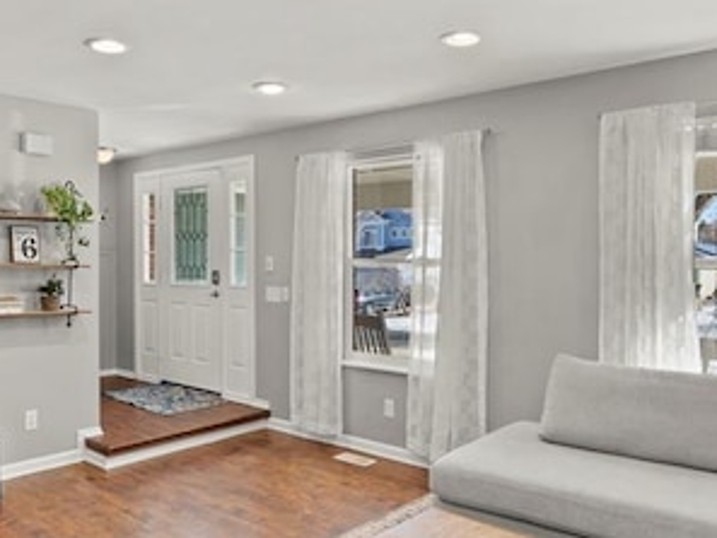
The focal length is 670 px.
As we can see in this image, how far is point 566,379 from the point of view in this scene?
11.0ft

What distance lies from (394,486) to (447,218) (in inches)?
66.1

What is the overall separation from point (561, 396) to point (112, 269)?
511 cm

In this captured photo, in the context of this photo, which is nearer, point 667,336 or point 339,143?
point 667,336

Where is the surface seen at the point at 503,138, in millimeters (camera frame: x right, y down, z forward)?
(849, -777, 4099)

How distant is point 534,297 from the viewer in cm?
397

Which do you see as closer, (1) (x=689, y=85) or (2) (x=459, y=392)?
(1) (x=689, y=85)

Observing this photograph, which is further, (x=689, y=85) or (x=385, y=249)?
(x=385, y=249)

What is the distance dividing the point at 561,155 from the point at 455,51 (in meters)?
0.94

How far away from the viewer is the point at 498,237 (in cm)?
411

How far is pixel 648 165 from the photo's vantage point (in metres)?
3.50

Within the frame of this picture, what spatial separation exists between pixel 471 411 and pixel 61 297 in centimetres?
270

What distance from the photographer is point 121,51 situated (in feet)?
10.5

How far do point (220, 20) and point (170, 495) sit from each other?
8.53ft

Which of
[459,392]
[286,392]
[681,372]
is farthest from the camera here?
[286,392]

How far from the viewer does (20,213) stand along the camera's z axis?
3867 mm

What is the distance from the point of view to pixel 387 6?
8.98 feet

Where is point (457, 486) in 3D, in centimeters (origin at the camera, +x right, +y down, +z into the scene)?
(42, 96, 296)

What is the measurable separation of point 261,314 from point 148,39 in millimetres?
2817

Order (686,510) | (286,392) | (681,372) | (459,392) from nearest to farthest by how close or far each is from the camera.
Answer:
(686,510), (681,372), (459,392), (286,392)

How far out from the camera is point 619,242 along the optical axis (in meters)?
3.58

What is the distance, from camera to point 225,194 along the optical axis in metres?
5.77

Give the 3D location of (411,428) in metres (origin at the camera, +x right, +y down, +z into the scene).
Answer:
(0.33, 1.05, 4.42)
